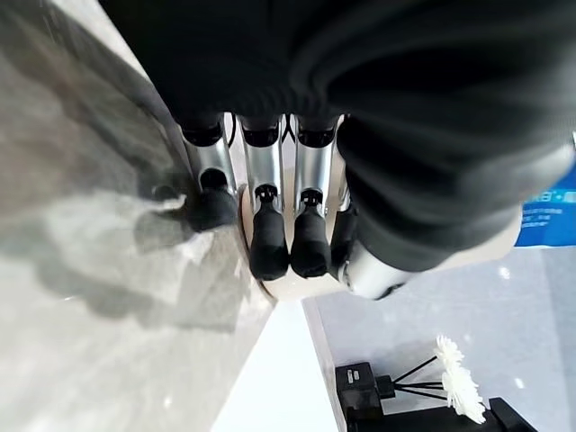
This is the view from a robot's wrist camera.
Give me the depth of the spot at pixel (66, 380). A rough figure will do.
0.07 m
Give me the depth of the spot at pixel (292, 256). A rough figure will do.
0.12 m
Give me the depth of the spot at pixel (102, 109). A rough figure will do.
0.09 m
Give me the depth of the spot at pixel (95, 238). A rough figure will do.
0.08 m
Give me the depth of the spot at pixel (462, 212). A rough figure will do.
0.06 m
